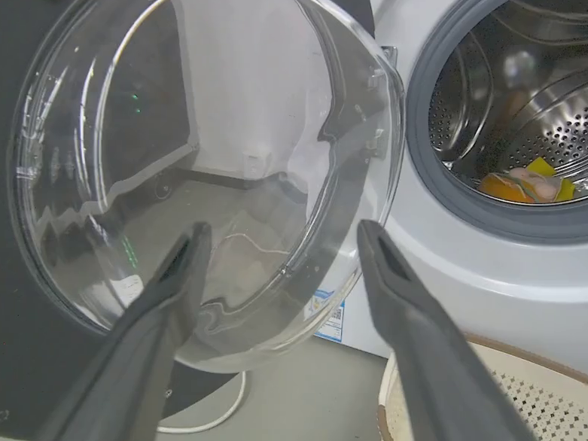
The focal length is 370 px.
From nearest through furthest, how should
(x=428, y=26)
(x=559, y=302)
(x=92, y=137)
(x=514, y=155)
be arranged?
(x=92, y=137) → (x=428, y=26) → (x=559, y=302) → (x=514, y=155)

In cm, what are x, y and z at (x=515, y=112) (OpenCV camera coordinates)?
(45.7, -22.3, 74.9)

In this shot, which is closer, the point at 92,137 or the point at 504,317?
the point at 92,137

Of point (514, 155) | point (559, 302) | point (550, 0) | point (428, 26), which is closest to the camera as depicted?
point (428, 26)

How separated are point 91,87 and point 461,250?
1.657 feet

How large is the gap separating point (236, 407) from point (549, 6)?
886mm

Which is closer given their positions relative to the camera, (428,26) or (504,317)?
(428,26)

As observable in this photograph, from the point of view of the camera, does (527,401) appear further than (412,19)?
Yes

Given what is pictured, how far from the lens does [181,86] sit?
8.34 inches

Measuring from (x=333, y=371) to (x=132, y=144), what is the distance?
0.614 m

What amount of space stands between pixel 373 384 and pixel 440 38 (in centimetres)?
56.9

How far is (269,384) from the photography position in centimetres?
67.5

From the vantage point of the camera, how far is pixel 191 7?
20.4 cm

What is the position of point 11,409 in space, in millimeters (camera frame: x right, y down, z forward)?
(-176, 118, 223)

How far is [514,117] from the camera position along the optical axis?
2.479 ft

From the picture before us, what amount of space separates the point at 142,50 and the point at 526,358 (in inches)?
24.36

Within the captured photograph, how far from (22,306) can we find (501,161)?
0.872 metres

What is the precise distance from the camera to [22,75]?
17.5 cm

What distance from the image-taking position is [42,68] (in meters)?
0.180

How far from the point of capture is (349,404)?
2.101 ft

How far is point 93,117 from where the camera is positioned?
0.192 m

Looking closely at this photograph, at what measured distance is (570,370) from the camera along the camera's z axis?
50.8cm

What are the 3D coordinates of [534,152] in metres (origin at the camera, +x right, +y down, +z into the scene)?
(0.503, -0.142, 0.761)
